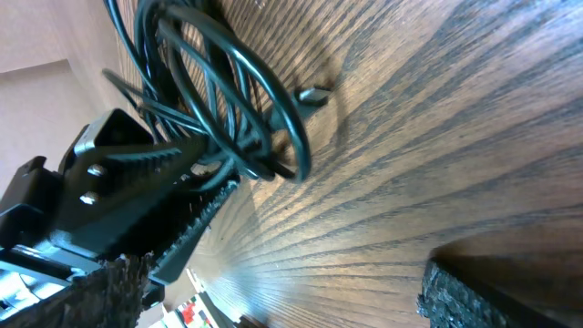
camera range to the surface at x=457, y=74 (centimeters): 6.4
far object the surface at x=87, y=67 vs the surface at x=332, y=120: surface at x=87, y=67
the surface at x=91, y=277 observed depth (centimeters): 7.2
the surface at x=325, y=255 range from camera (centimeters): 15.2
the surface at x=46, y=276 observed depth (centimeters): 14.0
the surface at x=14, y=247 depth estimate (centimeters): 13.1
